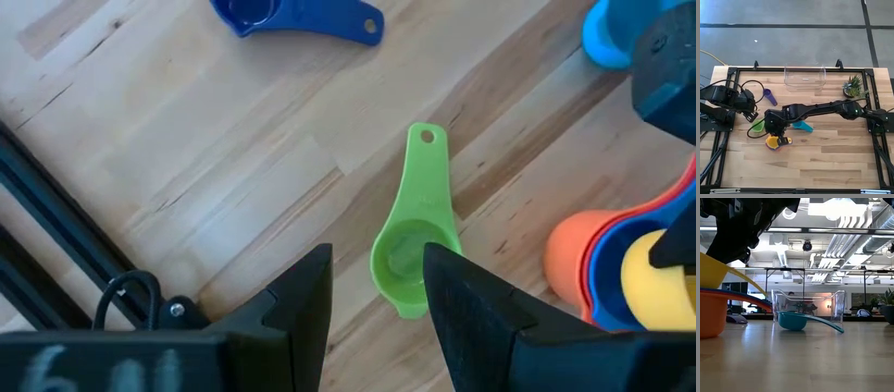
Looking at the green cup at column 414, row 235 and the surface at column 318, row 298, the one further back is the green cup at column 414, row 235.
The 3D distance between the surface at column 332, row 120 and the green cup at column 414, row 235 comes to 11.0 centimeters.
Between the surface at column 166, row 349 and the surface at column 571, row 79, the greater distance from the camera belongs to the surface at column 571, row 79.
